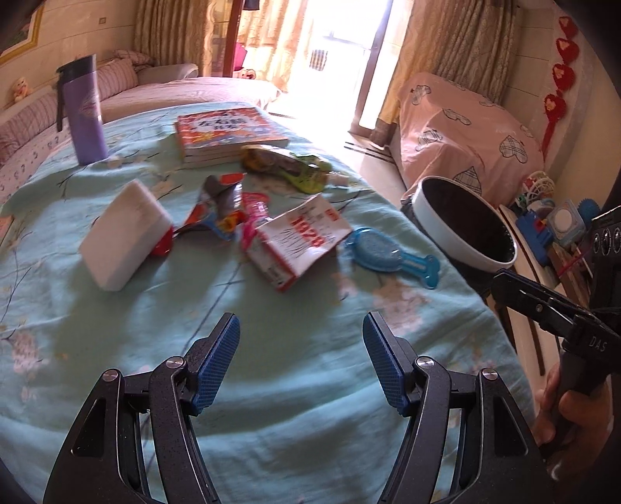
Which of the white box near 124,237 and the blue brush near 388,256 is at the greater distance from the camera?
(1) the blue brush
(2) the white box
1
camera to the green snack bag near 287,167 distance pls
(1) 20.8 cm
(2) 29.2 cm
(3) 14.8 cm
2
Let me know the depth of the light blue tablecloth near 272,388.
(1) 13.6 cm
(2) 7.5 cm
1
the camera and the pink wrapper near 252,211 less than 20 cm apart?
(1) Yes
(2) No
2
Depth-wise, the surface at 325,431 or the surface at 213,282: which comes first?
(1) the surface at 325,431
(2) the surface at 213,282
1
